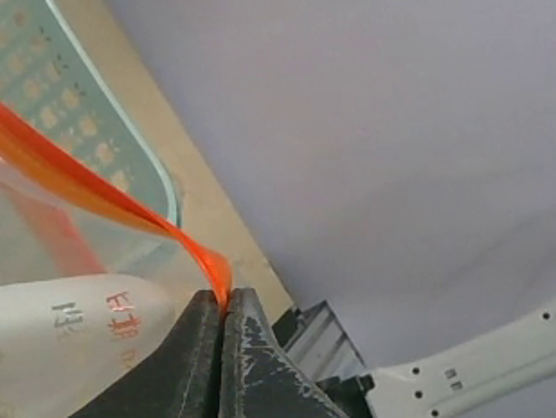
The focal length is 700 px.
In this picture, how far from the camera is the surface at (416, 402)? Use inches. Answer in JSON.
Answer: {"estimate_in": 21.5}
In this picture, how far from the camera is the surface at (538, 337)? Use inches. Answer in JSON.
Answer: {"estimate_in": 21.0}
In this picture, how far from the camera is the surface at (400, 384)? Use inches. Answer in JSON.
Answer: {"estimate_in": 21.7}
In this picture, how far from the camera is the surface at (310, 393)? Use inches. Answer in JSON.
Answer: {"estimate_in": 3.5}
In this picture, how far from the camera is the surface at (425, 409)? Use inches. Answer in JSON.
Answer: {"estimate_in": 21.4}
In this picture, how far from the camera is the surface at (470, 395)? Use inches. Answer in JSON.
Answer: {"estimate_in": 21.2}
